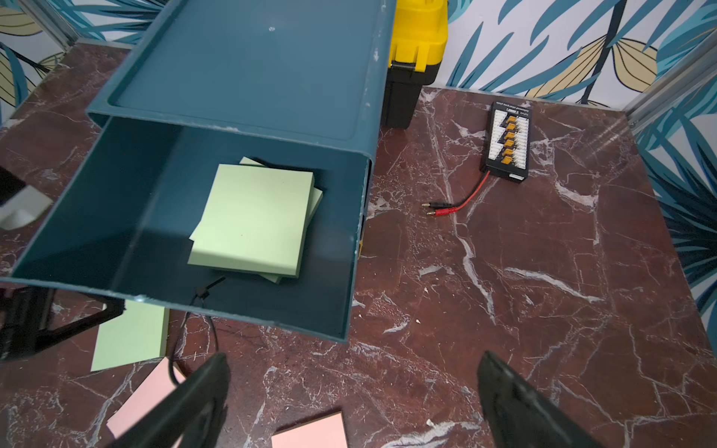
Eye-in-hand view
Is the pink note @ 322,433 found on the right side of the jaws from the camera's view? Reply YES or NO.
NO
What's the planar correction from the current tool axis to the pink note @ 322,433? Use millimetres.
left 33 millimetres and down 227 millimetres
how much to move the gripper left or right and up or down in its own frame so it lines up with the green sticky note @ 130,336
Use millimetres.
left 273 millimetres and down 169 millimetres
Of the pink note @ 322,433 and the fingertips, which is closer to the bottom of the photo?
the pink note @ 322,433
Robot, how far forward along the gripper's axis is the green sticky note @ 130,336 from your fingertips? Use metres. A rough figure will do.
approximately 0.15 metres
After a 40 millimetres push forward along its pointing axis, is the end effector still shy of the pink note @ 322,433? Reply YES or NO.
YES
